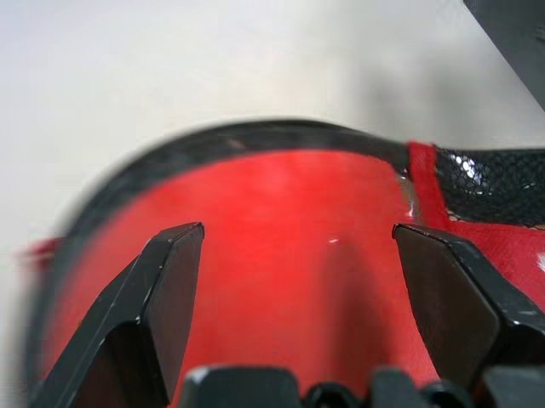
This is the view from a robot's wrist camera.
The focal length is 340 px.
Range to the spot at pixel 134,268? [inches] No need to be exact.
3 inches.

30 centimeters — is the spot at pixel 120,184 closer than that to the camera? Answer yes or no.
Yes.

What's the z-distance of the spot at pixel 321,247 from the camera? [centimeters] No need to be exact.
13 centimeters.

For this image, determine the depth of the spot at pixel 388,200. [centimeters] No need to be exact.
14 centimeters.

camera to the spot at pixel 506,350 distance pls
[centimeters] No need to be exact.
6 centimeters.

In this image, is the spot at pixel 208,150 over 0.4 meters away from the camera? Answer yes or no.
No.

